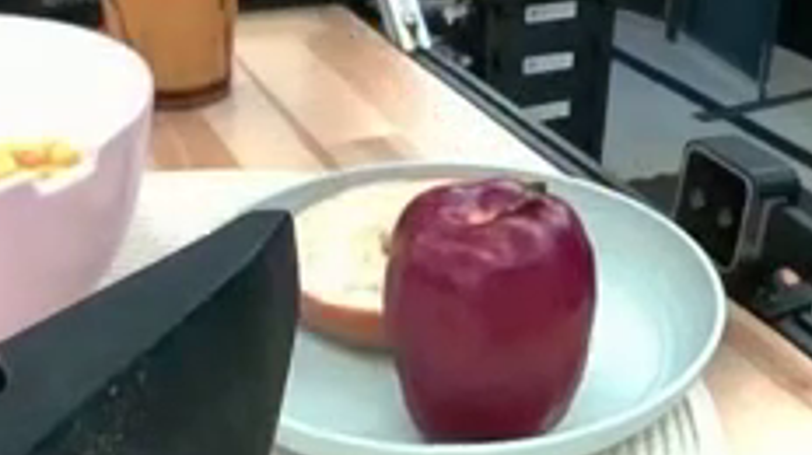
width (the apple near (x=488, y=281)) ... 2.4 in.
